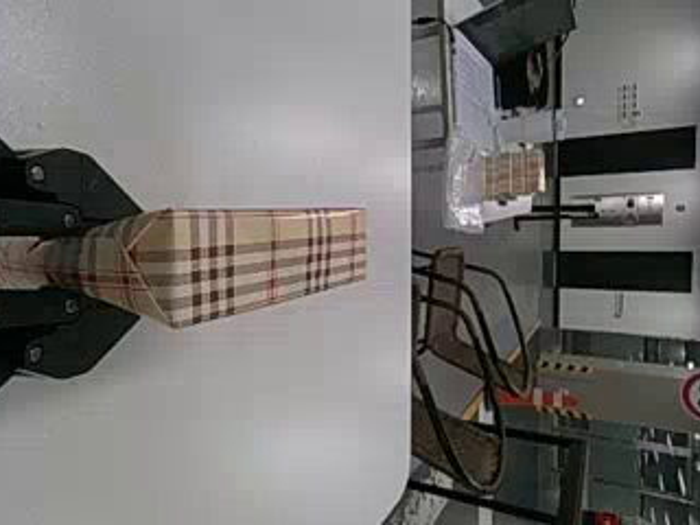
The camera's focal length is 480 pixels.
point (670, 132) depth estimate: 8972 mm
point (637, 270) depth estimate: 9379 mm
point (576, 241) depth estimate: 9931 mm
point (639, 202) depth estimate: 9295 mm
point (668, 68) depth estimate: 8921 mm
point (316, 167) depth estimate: 376 mm
